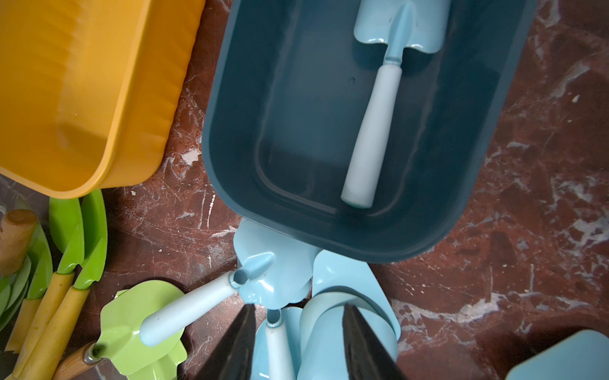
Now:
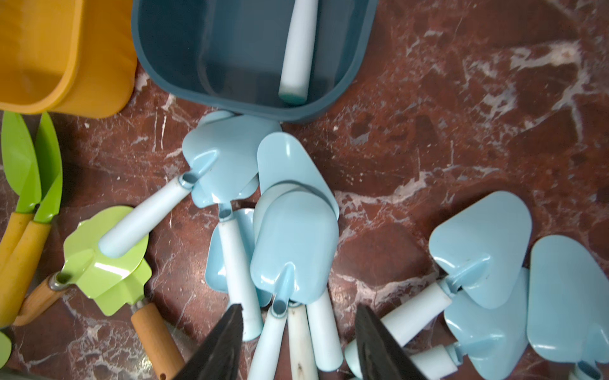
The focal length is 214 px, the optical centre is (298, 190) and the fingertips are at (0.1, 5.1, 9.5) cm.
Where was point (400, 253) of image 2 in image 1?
[462, 377]
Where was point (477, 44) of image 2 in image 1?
[570, 163]
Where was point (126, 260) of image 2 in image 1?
[163, 345]
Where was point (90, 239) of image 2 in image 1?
[128, 314]
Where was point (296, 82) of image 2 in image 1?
[363, 191]
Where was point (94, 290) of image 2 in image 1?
[127, 368]
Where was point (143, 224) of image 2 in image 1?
[186, 317]
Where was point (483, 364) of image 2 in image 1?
out of view
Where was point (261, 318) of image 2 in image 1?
out of view
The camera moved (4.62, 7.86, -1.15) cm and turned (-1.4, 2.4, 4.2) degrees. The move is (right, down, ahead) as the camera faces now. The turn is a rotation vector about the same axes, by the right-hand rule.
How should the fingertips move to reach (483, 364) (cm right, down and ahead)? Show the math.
In image 1: out of view, so can't triangulate
Depth by eye ≈ 17.7 cm
Right of the camera ≈ 15.4 cm
Down from the camera ≈ 13.5 cm
From the fingertips = (right, down, depth) − fingertips = (15.4, 13.5, 17.7) − (0.1, 5.1, 9.5) = (15.3, 8.4, 8.2) cm
Between the fingers? no
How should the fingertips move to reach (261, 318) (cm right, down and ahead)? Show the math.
In image 1: out of view, so can't triangulate
Depth by eye ≈ 20.4 cm
Right of the camera ≈ -3.6 cm
Down from the camera ≈ 11.4 cm
From the fingertips = (right, down, depth) − fingertips = (-3.6, 11.4, 20.4) − (0.1, 5.1, 9.5) = (-3.7, 6.3, 10.9) cm
Between the fingers? no
